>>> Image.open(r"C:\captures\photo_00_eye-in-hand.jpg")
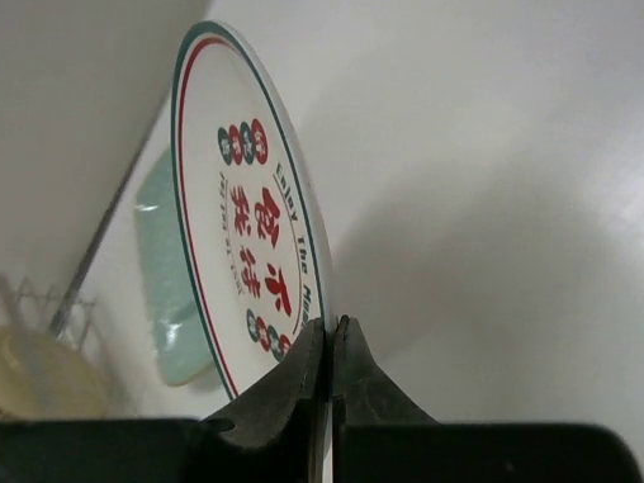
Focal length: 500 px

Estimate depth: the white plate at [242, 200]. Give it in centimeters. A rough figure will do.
Approx. 20 cm
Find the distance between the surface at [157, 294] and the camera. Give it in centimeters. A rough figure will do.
Approx. 49 cm
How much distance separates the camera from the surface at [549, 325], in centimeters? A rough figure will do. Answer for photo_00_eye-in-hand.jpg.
Approx. 23 cm
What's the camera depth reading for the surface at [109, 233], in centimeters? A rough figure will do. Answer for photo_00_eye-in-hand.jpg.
Approx. 64 cm
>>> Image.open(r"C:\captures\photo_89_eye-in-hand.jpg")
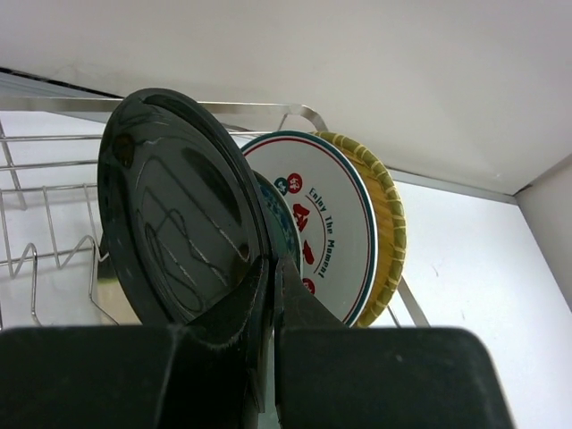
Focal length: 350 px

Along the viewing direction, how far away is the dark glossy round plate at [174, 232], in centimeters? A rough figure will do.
Approx. 19 cm
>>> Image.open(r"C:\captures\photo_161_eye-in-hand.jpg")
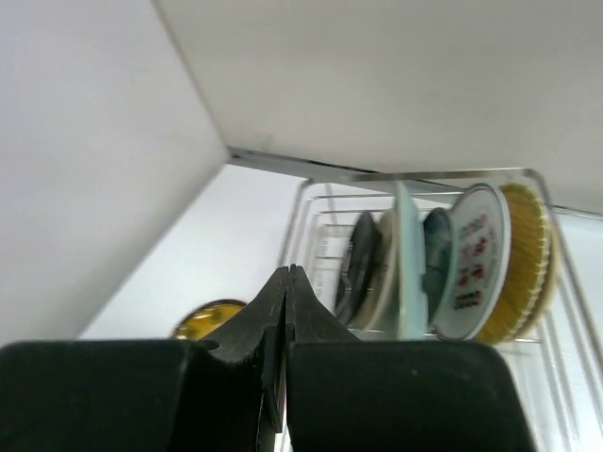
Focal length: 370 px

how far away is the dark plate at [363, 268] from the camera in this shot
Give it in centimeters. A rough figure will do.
Approx. 38 cm
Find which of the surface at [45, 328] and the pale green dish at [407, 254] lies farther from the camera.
The surface at [45, 328]
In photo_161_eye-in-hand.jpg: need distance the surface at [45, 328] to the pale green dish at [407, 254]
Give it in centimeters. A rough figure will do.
Approx. 56 cm
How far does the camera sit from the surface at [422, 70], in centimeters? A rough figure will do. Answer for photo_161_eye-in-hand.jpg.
Approx. 50 cm
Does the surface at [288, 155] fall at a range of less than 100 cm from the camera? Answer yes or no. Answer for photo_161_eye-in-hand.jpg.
Yes
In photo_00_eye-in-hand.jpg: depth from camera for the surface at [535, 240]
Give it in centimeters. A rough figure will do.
Approx. 24 cm
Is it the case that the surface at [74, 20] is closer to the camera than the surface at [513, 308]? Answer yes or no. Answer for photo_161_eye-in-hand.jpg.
No
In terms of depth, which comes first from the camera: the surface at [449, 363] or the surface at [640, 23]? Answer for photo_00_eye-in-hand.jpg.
The surface at [640, 23]
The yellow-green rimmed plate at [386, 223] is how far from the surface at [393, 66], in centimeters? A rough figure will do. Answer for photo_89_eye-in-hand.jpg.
Approx. 27 cm
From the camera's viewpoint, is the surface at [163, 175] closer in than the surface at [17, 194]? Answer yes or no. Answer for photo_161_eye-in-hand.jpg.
No
